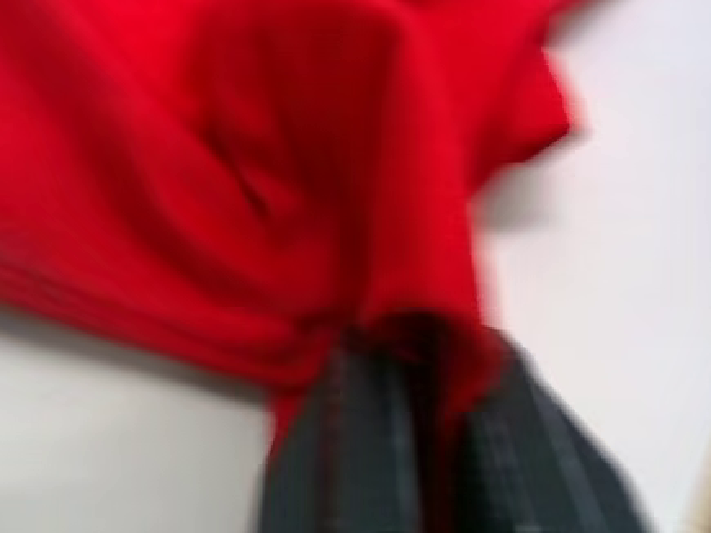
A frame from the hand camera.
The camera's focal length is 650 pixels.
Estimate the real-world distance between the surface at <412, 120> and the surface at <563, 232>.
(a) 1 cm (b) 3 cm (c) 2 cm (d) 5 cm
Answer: (d) 5 cm
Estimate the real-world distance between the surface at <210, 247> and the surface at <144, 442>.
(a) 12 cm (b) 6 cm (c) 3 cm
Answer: (c) 3 cm
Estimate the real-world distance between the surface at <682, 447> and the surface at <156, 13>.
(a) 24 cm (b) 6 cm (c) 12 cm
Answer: (c) 12 cm
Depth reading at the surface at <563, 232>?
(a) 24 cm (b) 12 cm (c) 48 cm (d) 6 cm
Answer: (b) 12 cm
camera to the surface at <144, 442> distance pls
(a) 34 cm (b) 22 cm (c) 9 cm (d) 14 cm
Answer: (c) 9 cm
